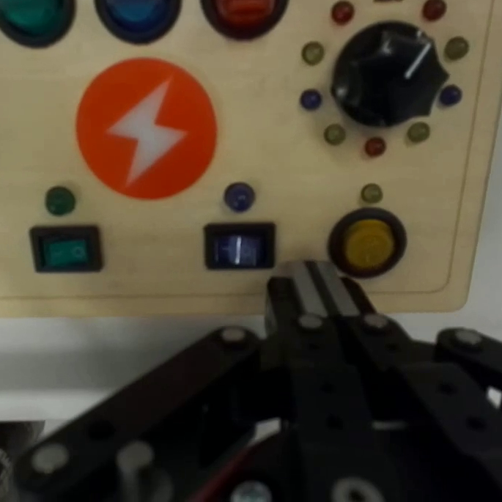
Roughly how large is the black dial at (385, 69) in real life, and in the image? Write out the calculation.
True size ~ 2.4 cm
Edge pixels: (371, 26), (402, 121)
Apparent size = sqrt((402 - 371)**2 + (121 - 26)**2) = 100 px
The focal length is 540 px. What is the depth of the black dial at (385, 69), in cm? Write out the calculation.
Distance = focal length * true size / apparent size = 540 * 2.4 / 100 = 13.0 cm
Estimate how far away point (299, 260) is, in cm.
16.1
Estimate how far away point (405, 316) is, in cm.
19.7
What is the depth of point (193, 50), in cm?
14.1
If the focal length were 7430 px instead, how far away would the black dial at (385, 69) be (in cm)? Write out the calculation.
Distance = focal length * true size / apparent size = 7430 * 2.4 / 100 = 178.3 cm
